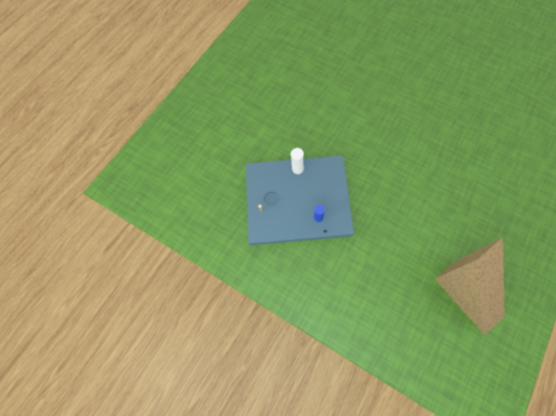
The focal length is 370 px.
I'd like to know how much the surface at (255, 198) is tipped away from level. 0°
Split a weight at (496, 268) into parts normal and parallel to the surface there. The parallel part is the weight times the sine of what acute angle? 56°
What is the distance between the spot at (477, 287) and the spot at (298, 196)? 12.9 inches
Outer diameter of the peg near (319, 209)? 0.7 inches
